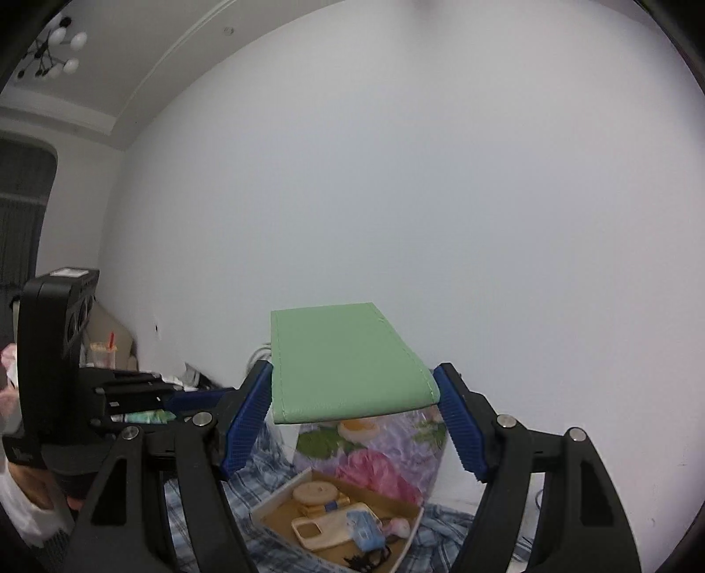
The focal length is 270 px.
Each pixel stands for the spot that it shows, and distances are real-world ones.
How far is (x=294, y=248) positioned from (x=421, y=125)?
0.425 metres

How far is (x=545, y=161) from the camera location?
0.404 m

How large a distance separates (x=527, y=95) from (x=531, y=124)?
9.9 cm

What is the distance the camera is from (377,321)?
16.0cm

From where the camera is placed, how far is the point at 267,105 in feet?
2.441

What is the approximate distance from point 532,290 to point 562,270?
76mm

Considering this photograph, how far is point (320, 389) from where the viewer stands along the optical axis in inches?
4.27

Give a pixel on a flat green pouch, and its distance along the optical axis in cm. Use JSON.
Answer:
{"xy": [344, 362], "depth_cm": 12.5}

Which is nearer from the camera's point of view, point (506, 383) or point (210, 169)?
point (506, 383)

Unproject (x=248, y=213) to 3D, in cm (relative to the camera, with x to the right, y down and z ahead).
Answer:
(-29.6, -23.3, 71.8)

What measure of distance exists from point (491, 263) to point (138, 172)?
2.036 m

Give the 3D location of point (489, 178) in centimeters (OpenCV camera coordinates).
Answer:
(27.8, -23.3, 45.7)

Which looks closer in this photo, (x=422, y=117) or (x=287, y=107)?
(x=422, y=117)

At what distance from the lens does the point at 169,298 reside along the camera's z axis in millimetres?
883

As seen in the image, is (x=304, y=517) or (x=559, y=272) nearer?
(x=304, y=517)

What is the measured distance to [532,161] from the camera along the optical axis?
1.369 feet

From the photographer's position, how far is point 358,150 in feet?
1.919

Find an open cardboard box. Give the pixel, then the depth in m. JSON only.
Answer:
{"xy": [339, 525], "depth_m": 0.339}

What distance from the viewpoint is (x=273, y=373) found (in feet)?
0.378
